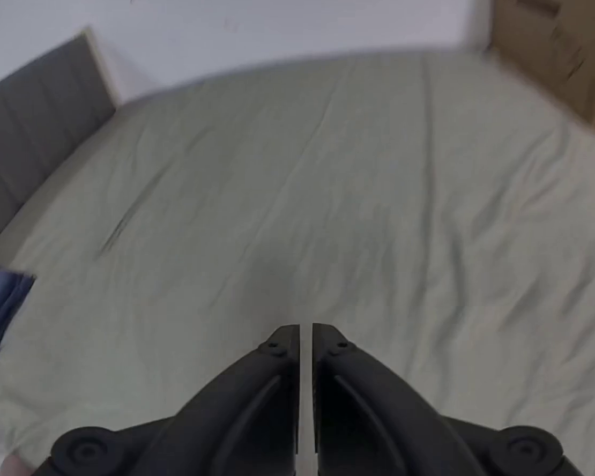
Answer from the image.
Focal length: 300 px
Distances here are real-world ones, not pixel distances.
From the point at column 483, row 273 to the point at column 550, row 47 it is 66.6 centimetres.
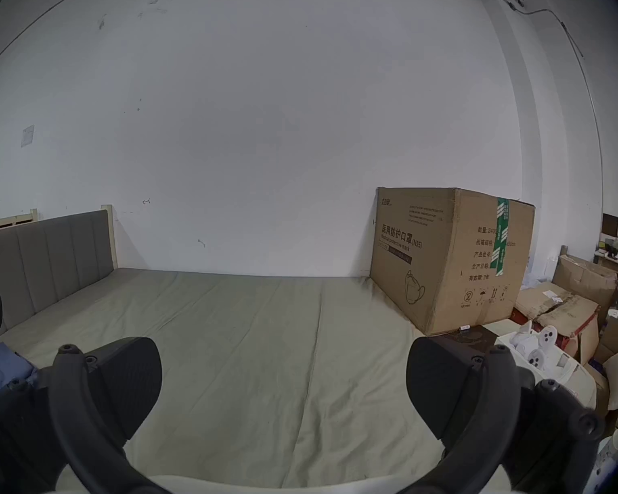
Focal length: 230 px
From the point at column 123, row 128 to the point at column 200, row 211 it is 70.1 centimetres.
